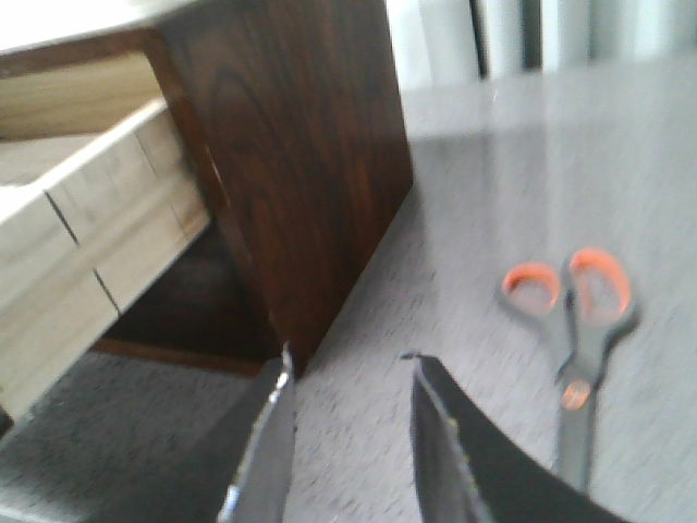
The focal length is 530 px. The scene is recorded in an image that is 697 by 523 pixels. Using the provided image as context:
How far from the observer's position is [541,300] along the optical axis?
33.5 centimetres

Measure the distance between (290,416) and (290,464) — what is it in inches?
0.40

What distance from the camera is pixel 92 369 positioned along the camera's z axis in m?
0.38

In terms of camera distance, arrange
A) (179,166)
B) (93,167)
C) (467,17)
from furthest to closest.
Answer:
(467,17) → (179,166) → (93,167)

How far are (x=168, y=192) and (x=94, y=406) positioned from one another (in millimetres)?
186

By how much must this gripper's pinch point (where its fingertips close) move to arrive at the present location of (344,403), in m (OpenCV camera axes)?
(-0.005, 0.056, 0.189)

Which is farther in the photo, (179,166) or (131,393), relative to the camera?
(131,393)

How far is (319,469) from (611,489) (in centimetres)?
13.5

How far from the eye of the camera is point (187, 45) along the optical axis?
0.765 ft

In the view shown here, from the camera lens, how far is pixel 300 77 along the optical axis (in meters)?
0.31

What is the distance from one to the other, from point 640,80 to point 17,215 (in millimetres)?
602

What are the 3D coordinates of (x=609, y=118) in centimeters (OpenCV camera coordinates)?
(24.9, -12.8, 52.2)

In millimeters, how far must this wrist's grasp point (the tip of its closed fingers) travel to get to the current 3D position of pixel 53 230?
142

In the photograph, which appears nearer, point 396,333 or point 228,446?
point 228,446

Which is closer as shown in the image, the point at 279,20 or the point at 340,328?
the point at 279,20

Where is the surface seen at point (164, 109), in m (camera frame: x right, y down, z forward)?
(-0.084, -0.063, 0.241)

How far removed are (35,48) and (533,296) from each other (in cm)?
30.1

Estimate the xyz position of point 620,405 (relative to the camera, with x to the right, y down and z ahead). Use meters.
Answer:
(0.131, 0.076, 0.264)

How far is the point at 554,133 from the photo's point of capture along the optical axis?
0.52 metres

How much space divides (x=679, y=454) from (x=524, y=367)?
8.1cm

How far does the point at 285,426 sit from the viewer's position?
98mm

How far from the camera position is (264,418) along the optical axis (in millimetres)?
86

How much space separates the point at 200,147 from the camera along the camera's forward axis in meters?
0.25

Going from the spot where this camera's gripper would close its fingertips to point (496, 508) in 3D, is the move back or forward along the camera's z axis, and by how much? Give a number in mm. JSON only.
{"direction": "back", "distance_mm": 53}

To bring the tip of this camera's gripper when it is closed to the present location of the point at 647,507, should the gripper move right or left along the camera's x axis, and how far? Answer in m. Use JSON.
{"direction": "right", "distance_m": 0.121}

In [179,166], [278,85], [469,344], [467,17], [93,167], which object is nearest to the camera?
[93,167]

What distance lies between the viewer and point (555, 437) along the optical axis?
0.26 meters
